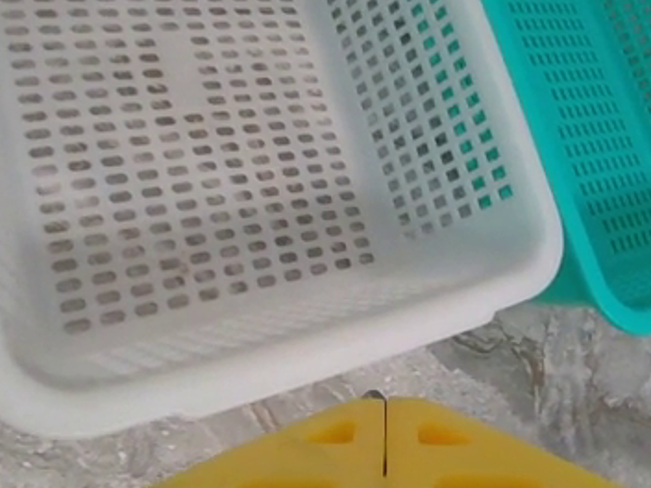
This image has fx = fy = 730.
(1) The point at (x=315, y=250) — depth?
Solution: Looks like 16.1 inches.
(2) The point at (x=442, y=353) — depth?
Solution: Looks like 16.9 inches.
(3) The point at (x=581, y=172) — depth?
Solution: Looks like 20.4 inches.
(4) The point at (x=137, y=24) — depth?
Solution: Looks like 15.6 inches.
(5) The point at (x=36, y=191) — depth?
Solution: Looks like 13.7 inches.
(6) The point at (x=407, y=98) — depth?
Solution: Looks like 16.2 inches.
